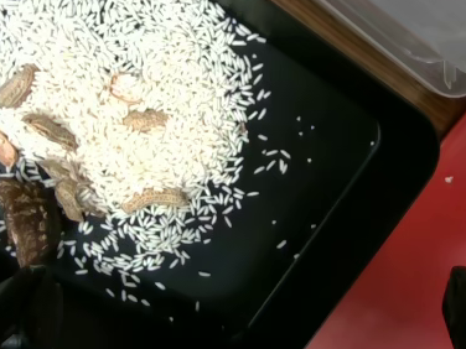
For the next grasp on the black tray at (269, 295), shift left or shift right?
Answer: right
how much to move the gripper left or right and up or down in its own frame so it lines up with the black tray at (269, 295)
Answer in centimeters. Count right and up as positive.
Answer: 1.1, -11.6
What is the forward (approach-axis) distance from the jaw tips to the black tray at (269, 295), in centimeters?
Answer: 10.8
